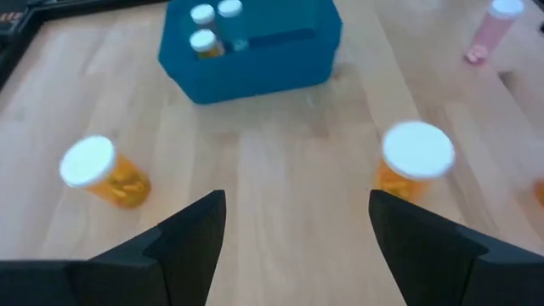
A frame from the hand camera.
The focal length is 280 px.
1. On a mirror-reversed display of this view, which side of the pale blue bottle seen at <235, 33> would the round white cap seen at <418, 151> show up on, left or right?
left
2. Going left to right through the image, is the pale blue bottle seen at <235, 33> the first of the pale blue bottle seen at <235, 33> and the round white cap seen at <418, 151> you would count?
yes
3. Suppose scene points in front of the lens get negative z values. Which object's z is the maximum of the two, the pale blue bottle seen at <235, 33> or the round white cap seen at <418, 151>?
the round white cap
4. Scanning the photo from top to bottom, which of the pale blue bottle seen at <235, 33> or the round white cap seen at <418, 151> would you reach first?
the pale blue bottle
